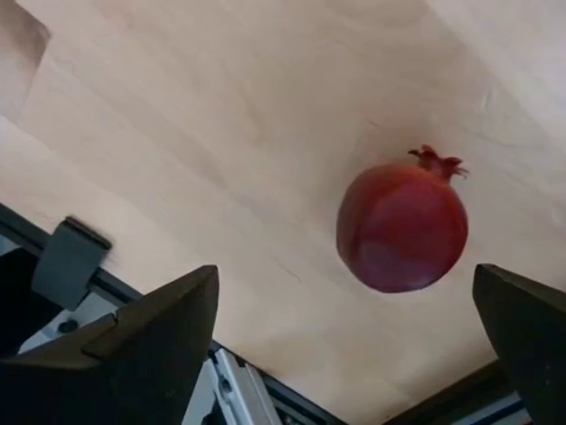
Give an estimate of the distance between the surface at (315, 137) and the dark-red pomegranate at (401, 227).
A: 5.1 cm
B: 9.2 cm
A

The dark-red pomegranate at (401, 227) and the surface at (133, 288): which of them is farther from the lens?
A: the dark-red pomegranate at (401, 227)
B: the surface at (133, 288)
B

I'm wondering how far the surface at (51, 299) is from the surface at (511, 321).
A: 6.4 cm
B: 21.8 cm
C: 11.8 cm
B

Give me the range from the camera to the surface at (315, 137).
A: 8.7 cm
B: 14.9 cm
B

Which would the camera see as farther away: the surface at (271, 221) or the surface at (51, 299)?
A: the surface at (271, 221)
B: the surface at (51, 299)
B

